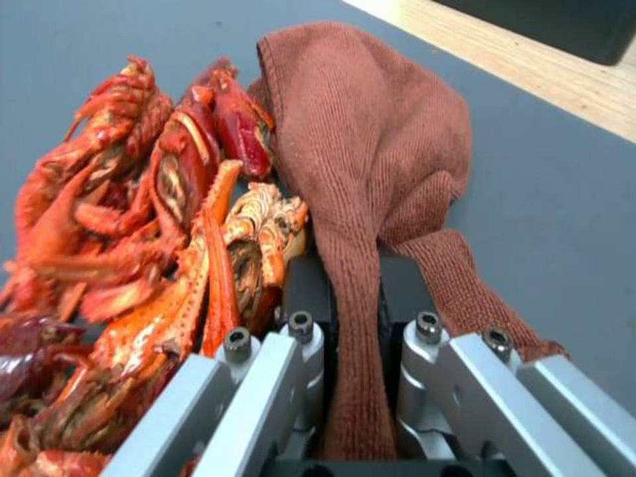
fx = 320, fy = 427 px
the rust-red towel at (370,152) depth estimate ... 12.8 cm
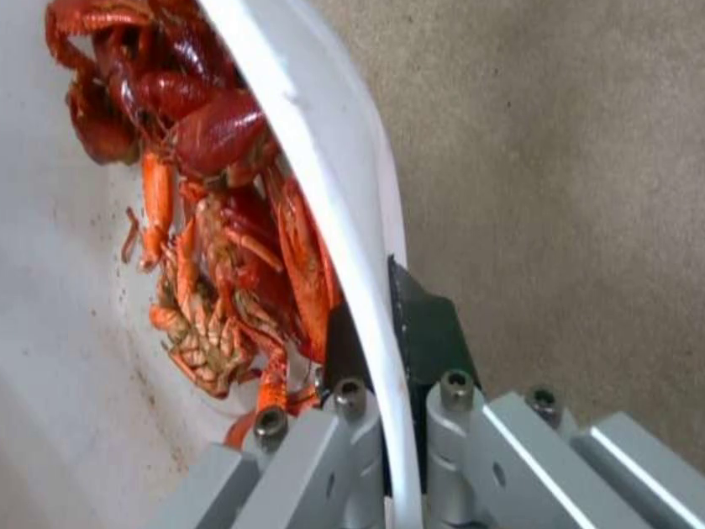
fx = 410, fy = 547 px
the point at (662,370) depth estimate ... 59.7 cm
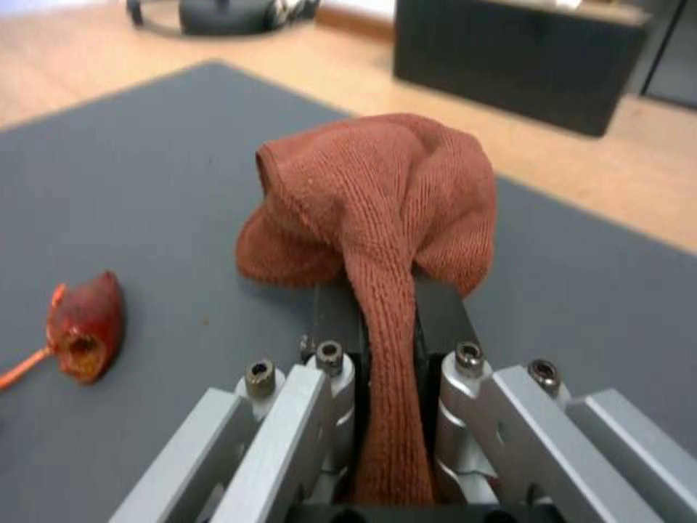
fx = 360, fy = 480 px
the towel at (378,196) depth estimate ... 11.4 cm
